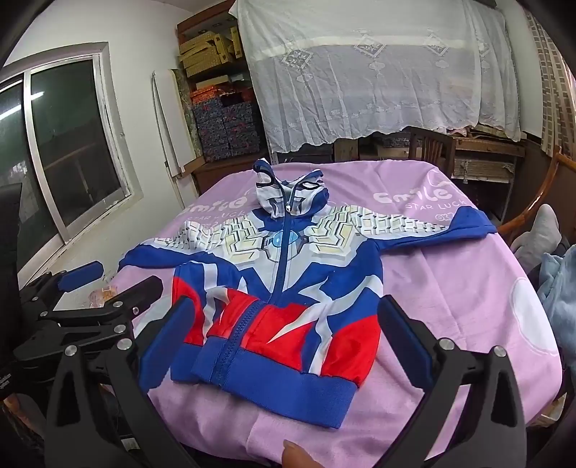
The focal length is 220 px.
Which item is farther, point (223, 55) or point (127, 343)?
point (223, 55)

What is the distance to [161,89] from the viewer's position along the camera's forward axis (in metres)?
1.112

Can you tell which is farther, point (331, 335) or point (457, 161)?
point (457, 161)

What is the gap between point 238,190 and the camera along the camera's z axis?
73.8 centimetres

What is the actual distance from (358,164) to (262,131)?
0.968 m

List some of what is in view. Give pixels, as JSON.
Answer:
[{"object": "window", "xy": [72, 143]}]

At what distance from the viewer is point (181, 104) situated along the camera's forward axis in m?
1.326

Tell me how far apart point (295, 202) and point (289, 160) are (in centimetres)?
106.1

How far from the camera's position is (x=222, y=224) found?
1.695ft

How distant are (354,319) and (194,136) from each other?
68.79 inches

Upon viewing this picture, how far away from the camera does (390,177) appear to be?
0.621 m

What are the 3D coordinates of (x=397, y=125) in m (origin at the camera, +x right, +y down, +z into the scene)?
(0.654, -0.643, 1.063)

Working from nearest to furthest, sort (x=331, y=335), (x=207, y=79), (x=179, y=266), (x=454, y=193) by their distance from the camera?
1. (x=331, y=335)
2. (x=179, y=266)
3. (x=454, y=193)
4. (x=207, y=79)

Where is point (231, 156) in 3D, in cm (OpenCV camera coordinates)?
(-41.6, -60.3, 159.0)

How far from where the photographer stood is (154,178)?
126.5cm

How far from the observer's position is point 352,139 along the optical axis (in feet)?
4.160

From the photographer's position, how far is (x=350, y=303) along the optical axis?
256 mm

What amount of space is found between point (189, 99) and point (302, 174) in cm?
135.5
